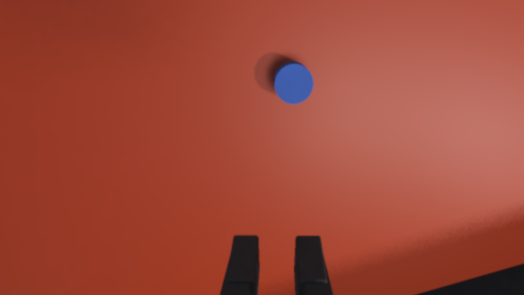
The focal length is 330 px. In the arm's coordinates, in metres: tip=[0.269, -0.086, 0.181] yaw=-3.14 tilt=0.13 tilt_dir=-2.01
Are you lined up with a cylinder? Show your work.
Cylinder: at (293, 82)
Spot straight below the gripper: (264, 93)
Gap right in the image ≈ 0.030 m
Gap up in the image ≈ 0.016 m
Image right, in the arm's axes = (cos(yaw), sin(yaw)) = (cos(-3.14), sin(-3.14)) = (-1.000, -0.002)
Image up, in the arm's axes = (-sin(yaw), cos(yaw)) = (0.002, -1.000)
Move = gap right * image right + gap up * image up = 0.030 * (-1.000, -0.002) + 0.016 * (0.002, -1.000) = (-0.030, -0.016) m
New position = tip + move = (0.269, -0.086) + (-0.030, -0.016) = (0.239, -0.102) m
Distance to move = sqrt((-0.030)^2 + (-0.016)^2) = 0.034 m
Lined up (within 0.02 m)? 0.034 >= 0.02, so no
